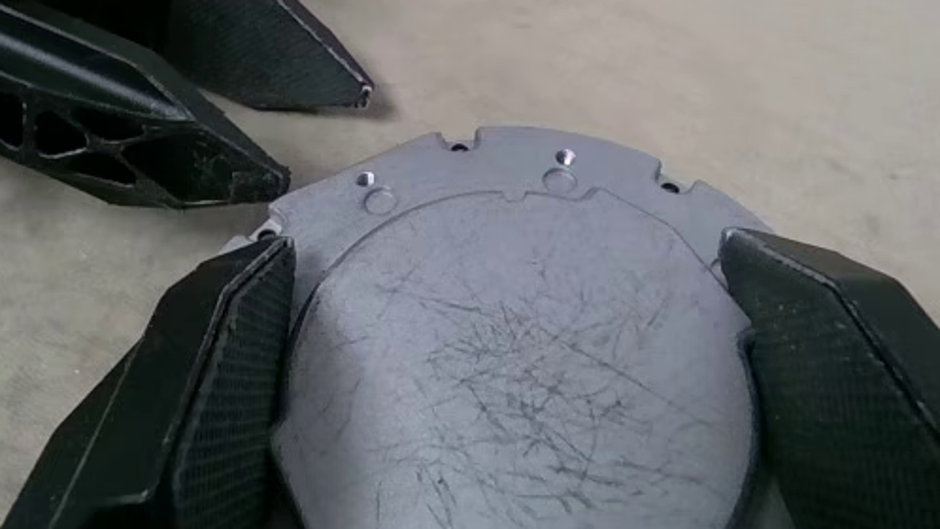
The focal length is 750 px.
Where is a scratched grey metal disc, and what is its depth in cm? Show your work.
Location: (516, 439)
Edge pixels: (287, 380), (748, 380)
Size in the image = 748 - 287 = 461 px
Real size: about 5.5 cm
Distance = focal length * real size / size in the image = 750 * 5.5 / 461 = 8.9 cm
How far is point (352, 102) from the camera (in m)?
0.154
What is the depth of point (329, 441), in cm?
8.5
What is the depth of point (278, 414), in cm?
8.7
